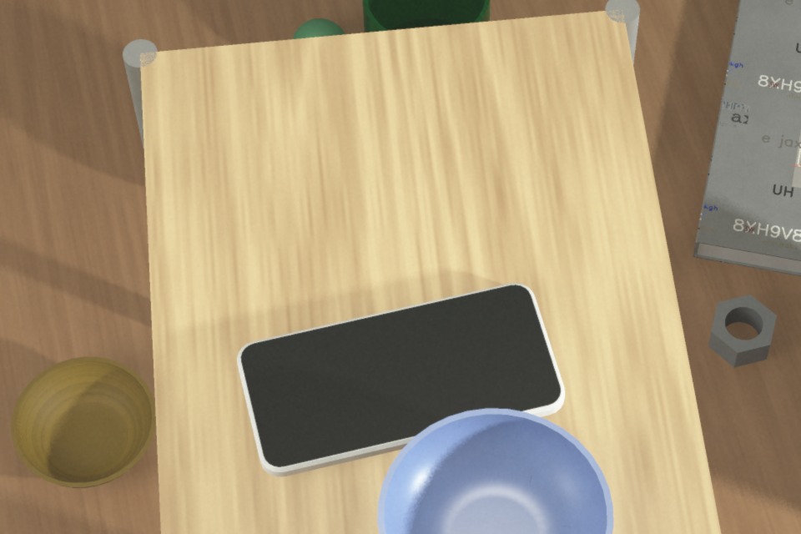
Identify whichever of the bowl near (83, 422) and the phone near (395, 376) lies farther from the camera. Tell me briefly.

I'd go with the bowl.

Tell me how far into the scene pixel (87, 360) sits, measured from the camera. Tell me briefly.

1.37 m, roughly.

Out of the nut near (750, 316) and pixel (499, 269), which is closer in? Tell me briefly.

It looks like pixel (499, 269) is nearer.

Distance of the bowl near (83, 422) relative to the phone near (395, 376)? Tell me briefly.

About 0.40 m, straight-line.

Say the depth of pixel (22, 42). Tell me briefly.

1.53 m from the camera.

What distance separates pixel (499, 269) from the nut near (750, 316)? Tell me briefly.

~0.37 m

Need the farther of pixel (319, 512) and pixel (264, 17) from the camera. Tell me briefly.

Pixel (264, 17) is further.

How far from the camera would you say pixel (782, 262) is? Tell me briefly.

Estimated at 1.42 m.

